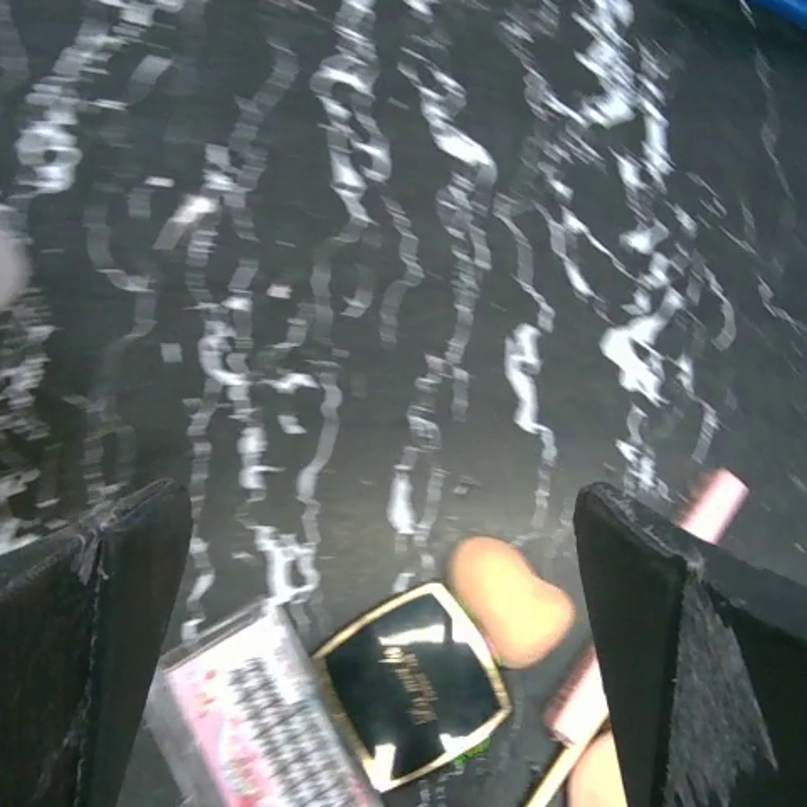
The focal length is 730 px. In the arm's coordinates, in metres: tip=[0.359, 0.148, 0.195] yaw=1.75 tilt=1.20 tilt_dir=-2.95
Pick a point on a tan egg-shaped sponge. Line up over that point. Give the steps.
Tan egg-shaped sponge: pixel (516, 604)
Where the gripper would land: (410, 581)
Gap right in the image ≈ 0.044 m
Gap up in the image ≈ -0.011 m
Image right, in the arm's axes = (cos(yaw), sin(yaw)) = (cos(1.75), sin(1.75)) = (-0.178, 0.984)
Image up, in the arm's axes = (-sin(yaw), cos(yaw)) = (-0.984, -0.178)
Move = gap right × image right + gap up × image up = 0.044 × (-0.178, 0.984) + (-0.011) × (-0.984, -0.178) = (0.003, 0.045) m
New position = tip + move = (0.359, 0.148) + (0.003, 0.045) = (0.362, 0.193) m
Distance to move = √(0.003² + 0.045²) = 0.045 m
Lined up to begin with (within 0.02 m)? 0.045 ≥ 0.02, so no
